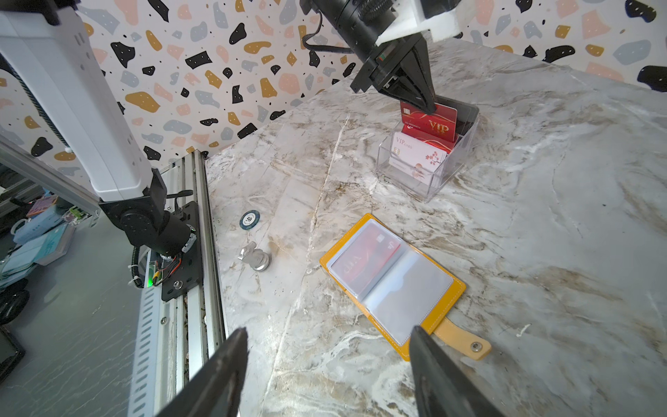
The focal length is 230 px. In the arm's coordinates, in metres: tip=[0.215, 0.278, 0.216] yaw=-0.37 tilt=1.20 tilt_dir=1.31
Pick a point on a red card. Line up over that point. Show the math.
Red card: at (438, 123)
Going straight down, the gripper lands at: (380, 389)
Offset right in the image ≈ 0.132 m
Offset up in the image ≈ 0.271 m
Image right, in the arm's axes = (cos(yaw), sin(yaw)) = (cos(-0.37), sin(-0.37)) = (0.932, -0.362)
Image up, in the arm's axes = (-sin(yaw), cos(yaw)) = (0.362, 0.932)
Move = offset right · image right + offset up · image up = 0.132 · (0.932, -0.362) + 0.271 · (0.362, 0.932) = (0.221, 0.205) m
Target = tip + move = (0.215, 0.278) + (0.221, 0.205) = (0.436, 0.483) m
Length of the move = √(0.221² + 0.205²) = 0.301 m
Already lined up (within 0.02 m)? 0.301 ≥ 0.02, so no
